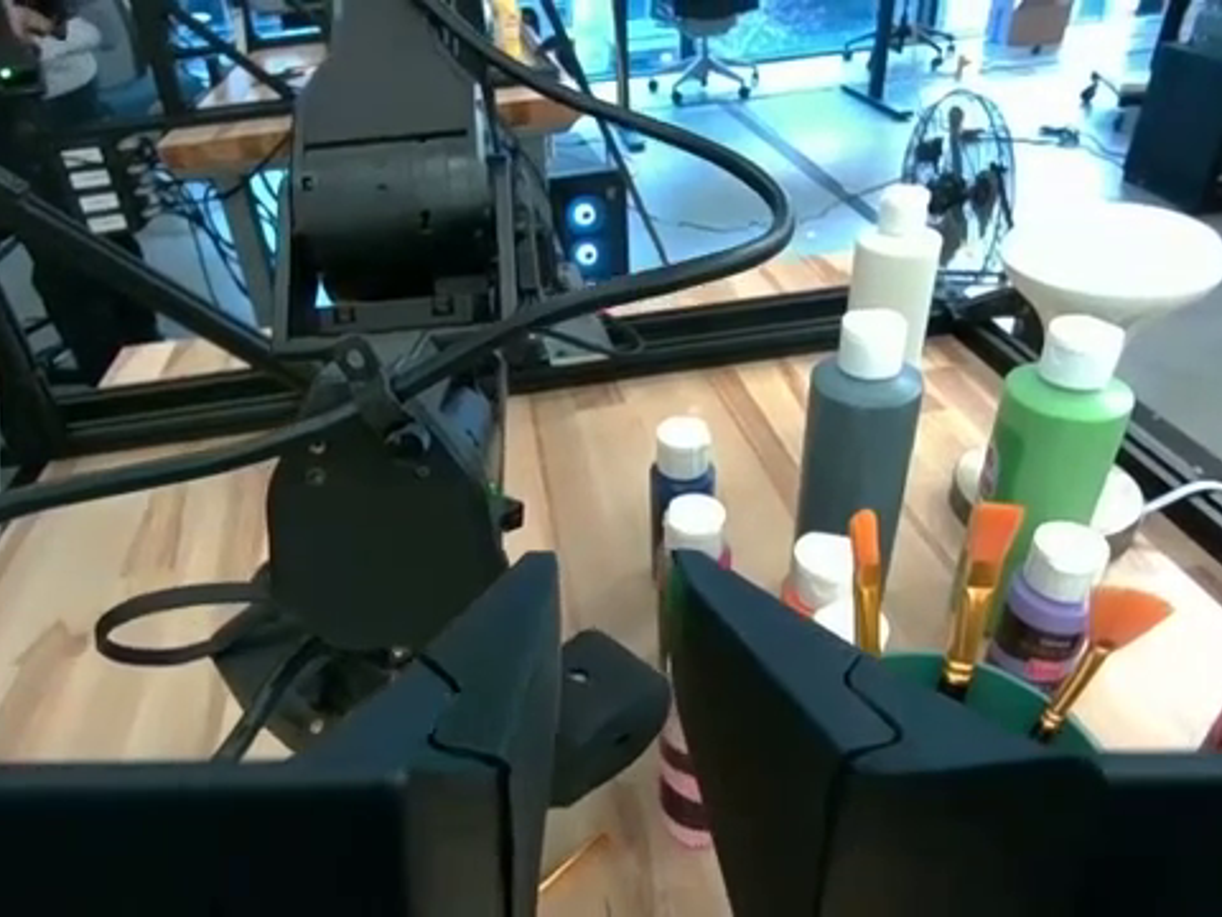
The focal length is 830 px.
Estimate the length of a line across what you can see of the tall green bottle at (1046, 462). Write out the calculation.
Actual size ≈ 12.7 cm
Endpoints: (1007, 580), (1094, 319)
Apparent size = √((1094 - 1007)² + (580 - 319)²) = 275 px
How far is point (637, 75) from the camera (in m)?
4.344
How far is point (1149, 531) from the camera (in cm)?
46.7
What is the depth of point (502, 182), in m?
0.252
